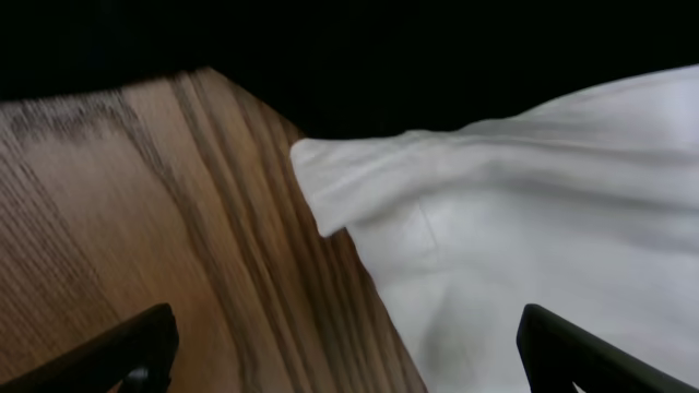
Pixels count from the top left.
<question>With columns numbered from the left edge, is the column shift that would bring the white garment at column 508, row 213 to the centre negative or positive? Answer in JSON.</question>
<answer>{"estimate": "negative"}</answer>
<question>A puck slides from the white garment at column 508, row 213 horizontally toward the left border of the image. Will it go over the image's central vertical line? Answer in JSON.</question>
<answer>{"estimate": "yes"}</answer>
